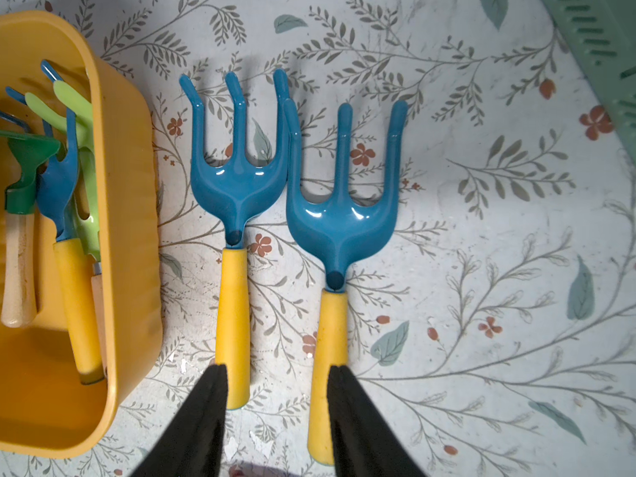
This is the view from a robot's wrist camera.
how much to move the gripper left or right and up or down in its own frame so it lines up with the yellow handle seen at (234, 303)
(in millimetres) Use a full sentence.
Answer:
The alignment correction needed for the yellow handle seen at (234, 303) in the gripper's frame is 34 millimetres left and 50 millimetres down.
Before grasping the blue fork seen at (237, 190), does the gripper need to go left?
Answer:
yep
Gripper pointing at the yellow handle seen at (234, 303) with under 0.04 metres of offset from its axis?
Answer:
nope
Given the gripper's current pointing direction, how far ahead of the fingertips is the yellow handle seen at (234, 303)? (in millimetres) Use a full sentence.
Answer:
The gripper's remaining advance to be level with the yellow handle seen at (234, 303) is 90 millimetres.
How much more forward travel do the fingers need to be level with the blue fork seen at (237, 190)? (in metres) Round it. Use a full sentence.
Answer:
The approach depth from the fingertips to the blue fork seen at (237, 190) is about 0.13 metres.
